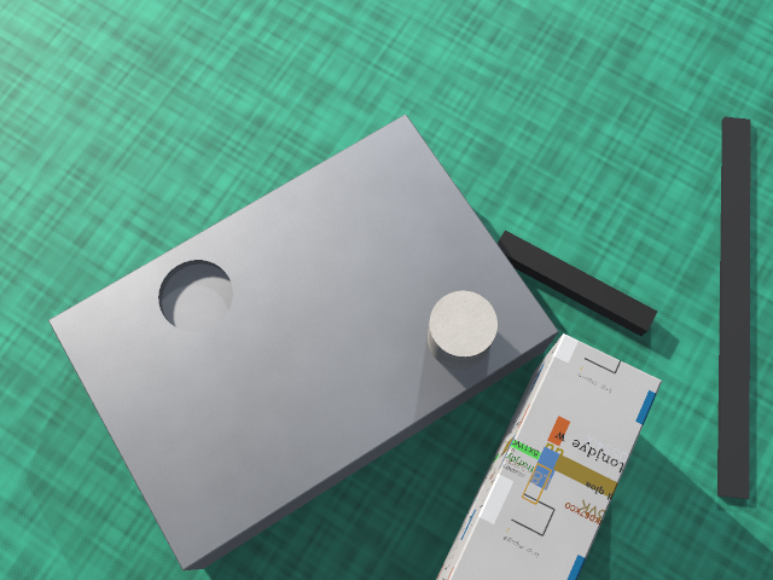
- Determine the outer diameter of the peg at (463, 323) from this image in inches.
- Roughly 1.1 in
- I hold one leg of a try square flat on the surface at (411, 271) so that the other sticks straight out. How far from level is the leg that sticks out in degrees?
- Roughly 90 degrees
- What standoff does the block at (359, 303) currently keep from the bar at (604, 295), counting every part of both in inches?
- Roughly 0.2 in
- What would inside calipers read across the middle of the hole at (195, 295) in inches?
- Roughly 1.4 in
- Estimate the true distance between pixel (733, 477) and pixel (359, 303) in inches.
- Roughly 7.8 in
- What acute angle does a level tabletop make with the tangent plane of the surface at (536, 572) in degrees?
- Roughly 0 degrees
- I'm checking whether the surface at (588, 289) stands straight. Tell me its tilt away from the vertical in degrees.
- Roughly 89 degrees
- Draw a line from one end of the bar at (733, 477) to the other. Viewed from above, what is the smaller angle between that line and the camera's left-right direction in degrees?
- Roughly 83 degrees
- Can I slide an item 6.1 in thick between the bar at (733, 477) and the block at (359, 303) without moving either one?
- No
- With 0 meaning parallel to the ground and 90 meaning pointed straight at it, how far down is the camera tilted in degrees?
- Roughly 74 degrees
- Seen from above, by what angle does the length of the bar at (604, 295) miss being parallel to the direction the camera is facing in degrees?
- Roughly 58 degrees
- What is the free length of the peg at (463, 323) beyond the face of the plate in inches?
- Roughly 1.1 in
